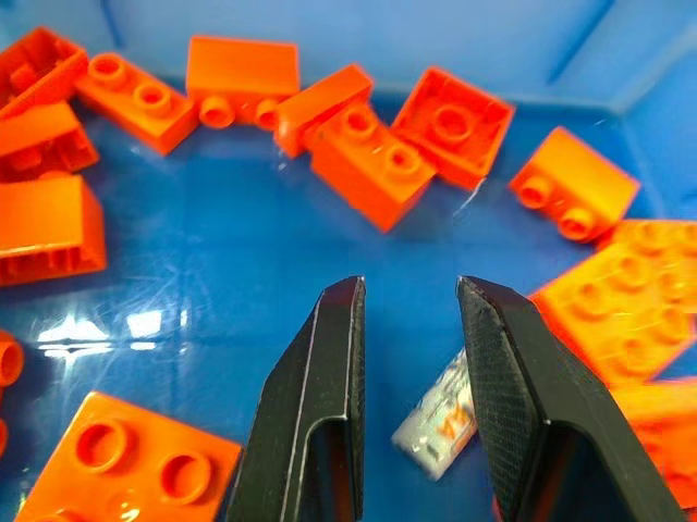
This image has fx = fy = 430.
Query: From this vantage point, how far off is point <640, 266>? In millimetres, please.
Result: 118 millimeters
Query: Depth ordering question: point <118, 430> in front of point <105, 173> relative to the camera? Yes or no?
Result: yes
Query: the depth at point <185, 132>? In millimetres, please.
Result: 136 millimeters
Query: How far is point <583, 184> from where the picture was taken? In millimetres, please.
Result: 138 millimeters
Query: camera to point <472, 319> distance pls
In millimetres, please.
Result: 89 millimeters
Query: Please tell me the depth of point <400, 220> as seen from the camera. In millimetres, please.
Result: 137 millimeters
